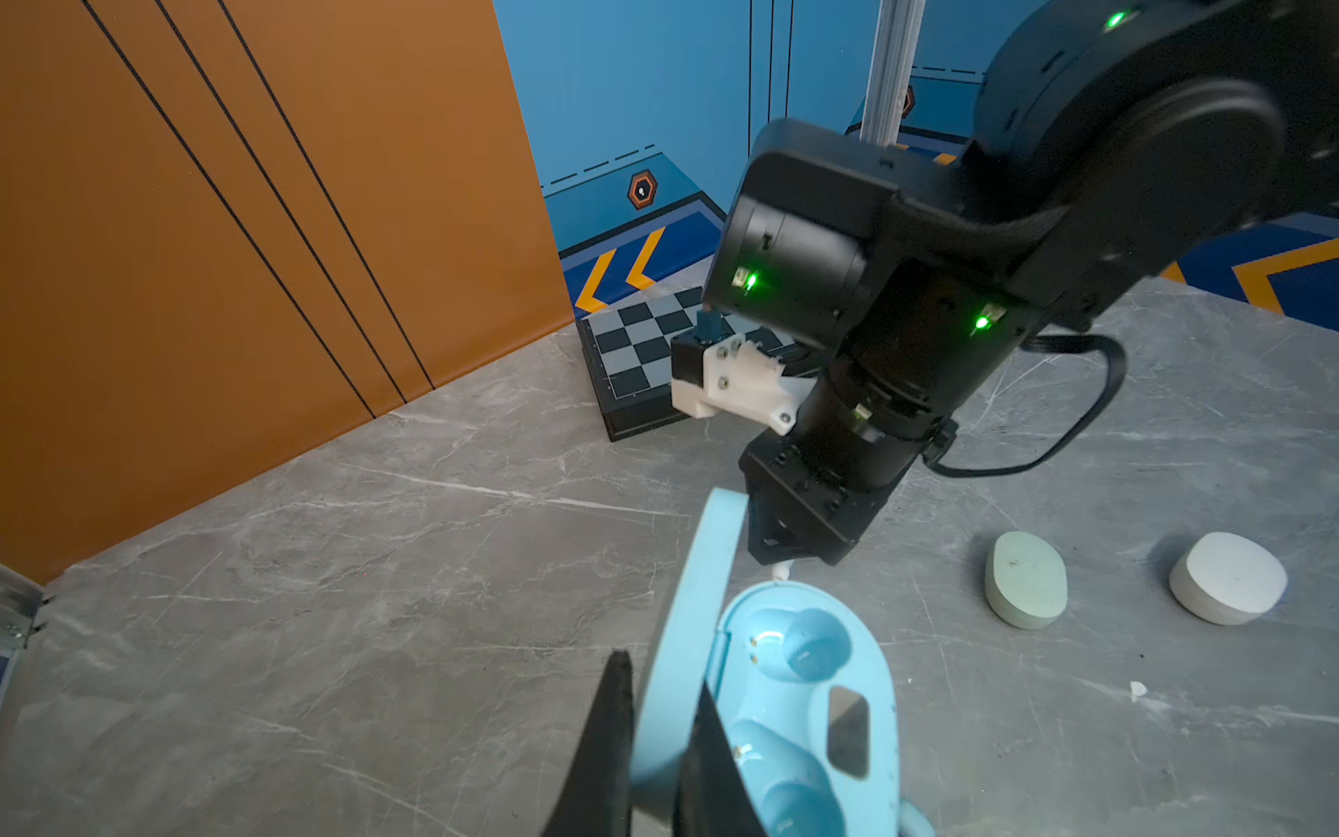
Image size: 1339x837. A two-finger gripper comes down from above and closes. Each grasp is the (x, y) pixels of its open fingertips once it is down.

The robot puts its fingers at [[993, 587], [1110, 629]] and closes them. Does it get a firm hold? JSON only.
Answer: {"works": false, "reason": "finger_hits_object"}

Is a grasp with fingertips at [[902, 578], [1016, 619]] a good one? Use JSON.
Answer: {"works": false, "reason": "finger_hits_object"}

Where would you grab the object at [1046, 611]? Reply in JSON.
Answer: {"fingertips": [[963, 564], [1073, 608]]}

